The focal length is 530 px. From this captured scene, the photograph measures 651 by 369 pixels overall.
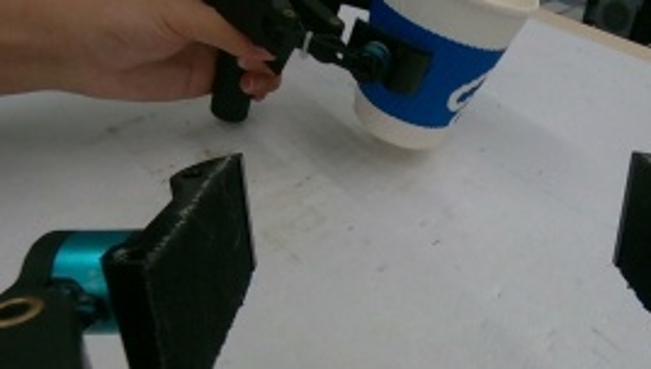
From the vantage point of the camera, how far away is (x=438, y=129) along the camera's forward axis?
28.5 centimetres

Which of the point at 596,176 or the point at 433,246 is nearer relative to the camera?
the point at 433,246

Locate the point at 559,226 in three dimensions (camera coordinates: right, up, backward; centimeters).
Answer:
(12.2, -2.2, -26.1)

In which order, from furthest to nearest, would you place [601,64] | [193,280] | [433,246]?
[601,64]
[433,246]
[193,280]

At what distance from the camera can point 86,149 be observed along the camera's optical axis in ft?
1.124

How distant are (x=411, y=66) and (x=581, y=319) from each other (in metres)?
0.140

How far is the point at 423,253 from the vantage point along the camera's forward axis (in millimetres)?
254

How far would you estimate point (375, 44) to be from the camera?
0.255 meters

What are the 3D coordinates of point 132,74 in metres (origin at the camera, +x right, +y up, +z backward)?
(-0.102, 0.059, -0.302)

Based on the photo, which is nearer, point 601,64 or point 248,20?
point 248,20

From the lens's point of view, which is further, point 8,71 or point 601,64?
point 601,64

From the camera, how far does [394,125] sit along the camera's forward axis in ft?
0.927

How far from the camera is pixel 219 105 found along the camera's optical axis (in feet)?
1.086

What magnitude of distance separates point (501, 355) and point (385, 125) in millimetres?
135

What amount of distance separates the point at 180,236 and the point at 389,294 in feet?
0.546

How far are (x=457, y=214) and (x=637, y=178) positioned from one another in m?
0.176

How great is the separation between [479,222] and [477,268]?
0.109 ft

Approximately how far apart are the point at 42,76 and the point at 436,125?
0.204 meters

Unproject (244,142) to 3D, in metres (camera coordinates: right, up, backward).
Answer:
(-0.049, 0.026, -0.340)

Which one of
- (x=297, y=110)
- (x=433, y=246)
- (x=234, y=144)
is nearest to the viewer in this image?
(x=433, y=246)

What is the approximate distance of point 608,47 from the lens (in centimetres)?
42.9

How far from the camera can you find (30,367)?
60 mm

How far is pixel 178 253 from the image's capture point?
0.268ft
